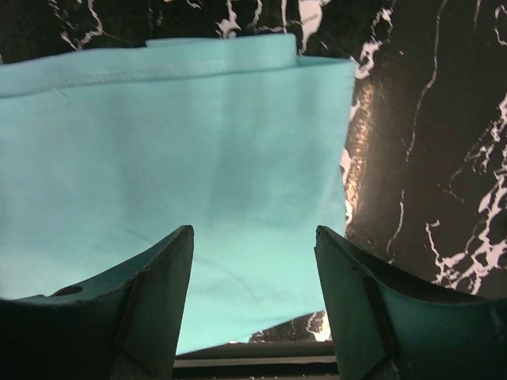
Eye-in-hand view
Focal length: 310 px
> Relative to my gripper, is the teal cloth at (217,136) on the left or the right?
Confirmed: left.
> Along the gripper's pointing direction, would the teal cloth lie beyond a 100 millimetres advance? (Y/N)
N
